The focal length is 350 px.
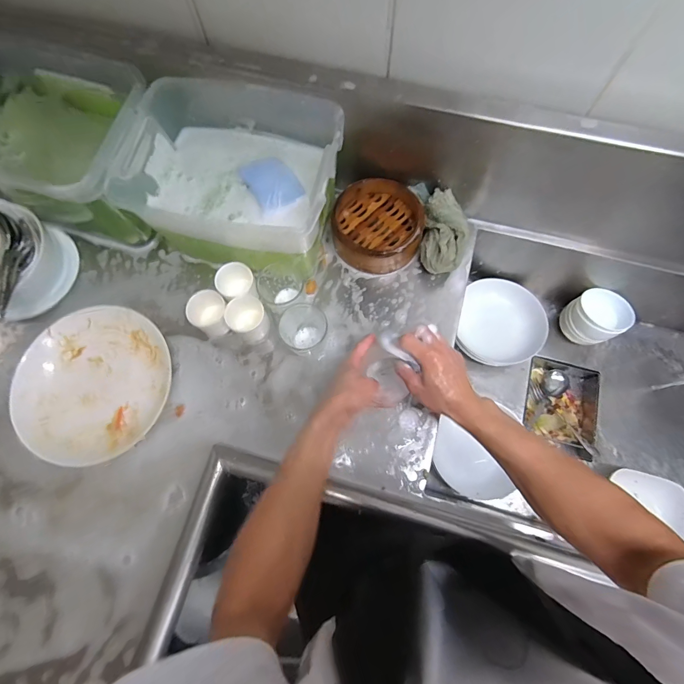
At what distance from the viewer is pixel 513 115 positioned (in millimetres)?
496

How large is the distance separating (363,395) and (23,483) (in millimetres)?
577

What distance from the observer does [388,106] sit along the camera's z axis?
53.7 cm

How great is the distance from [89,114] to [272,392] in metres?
0.599

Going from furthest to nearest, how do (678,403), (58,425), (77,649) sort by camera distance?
(678,403)
(58,425)
(77,649)

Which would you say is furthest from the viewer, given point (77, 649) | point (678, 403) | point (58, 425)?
point (678, 403)

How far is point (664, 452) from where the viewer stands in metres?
0.743

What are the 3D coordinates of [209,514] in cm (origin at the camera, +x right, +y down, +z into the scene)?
(-19.3, 25.2, 51.7)

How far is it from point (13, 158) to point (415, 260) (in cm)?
68.4

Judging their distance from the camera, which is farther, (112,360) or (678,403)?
(678,403)

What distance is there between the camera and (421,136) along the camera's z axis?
0.579m

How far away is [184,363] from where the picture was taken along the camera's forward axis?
2.030ft

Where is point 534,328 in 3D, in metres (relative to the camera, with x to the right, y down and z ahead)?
(0.415, -0.030, 0.764)

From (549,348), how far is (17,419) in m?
1.067

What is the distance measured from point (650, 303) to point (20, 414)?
1.226 m

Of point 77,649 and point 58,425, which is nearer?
point 77,649

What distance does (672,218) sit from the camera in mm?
577

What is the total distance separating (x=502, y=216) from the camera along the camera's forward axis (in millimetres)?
687

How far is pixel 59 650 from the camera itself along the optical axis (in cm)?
51.5

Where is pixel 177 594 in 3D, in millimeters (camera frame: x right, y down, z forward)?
(-223, 342, 480)

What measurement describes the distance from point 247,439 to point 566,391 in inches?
29.41

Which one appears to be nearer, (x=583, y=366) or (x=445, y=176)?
(x=445, y=176)

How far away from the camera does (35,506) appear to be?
56.7 centimetres
